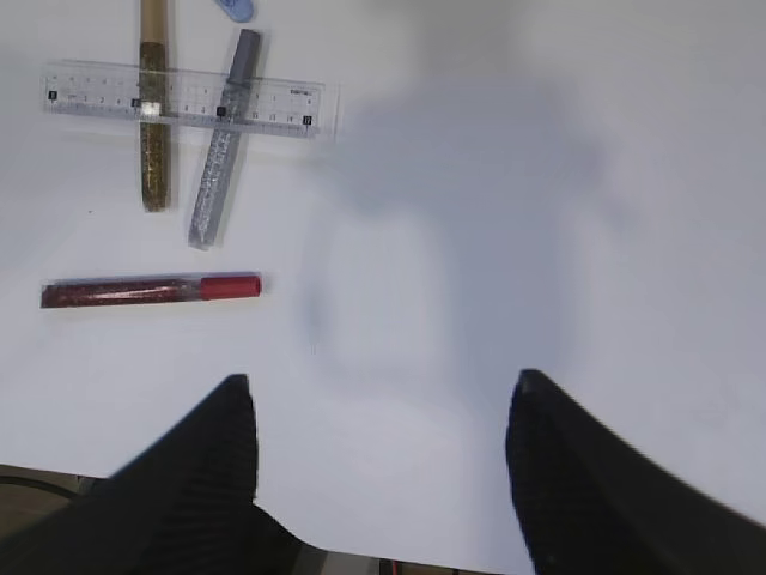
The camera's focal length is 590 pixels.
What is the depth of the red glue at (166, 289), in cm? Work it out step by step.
Real span ≈ 13.2 cm
Endpoints: (40, 295), (263, 285)
Apparent span = √((263 − 40)² + (295 − 285)²) = 223 px
Depth = focal length × real span ÷ apparent span = 590 × 13.2 ÷ 223 = 34.9 cm
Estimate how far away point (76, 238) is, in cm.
36.1
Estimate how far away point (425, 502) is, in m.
0.353
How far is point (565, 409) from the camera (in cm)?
9.9
